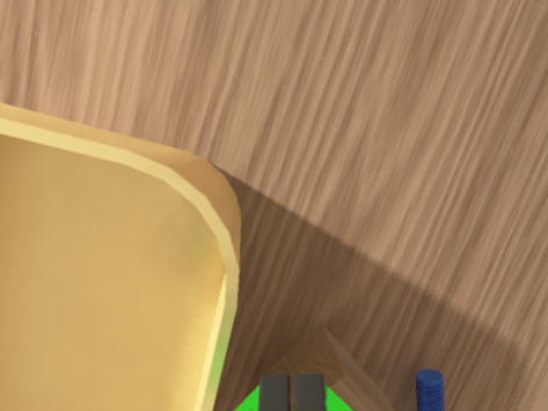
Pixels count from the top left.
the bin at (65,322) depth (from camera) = 16.4 centimeters.
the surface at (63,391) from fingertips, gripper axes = 9.3 centimeters left, 4.7 centimeters down, 5.9 centimeters forward.
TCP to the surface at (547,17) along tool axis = 9.8 centimeters.
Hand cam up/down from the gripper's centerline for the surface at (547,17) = Up.
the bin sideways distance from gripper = 8.8 centimeters left.
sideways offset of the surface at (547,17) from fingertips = 9.8 centimeters right.
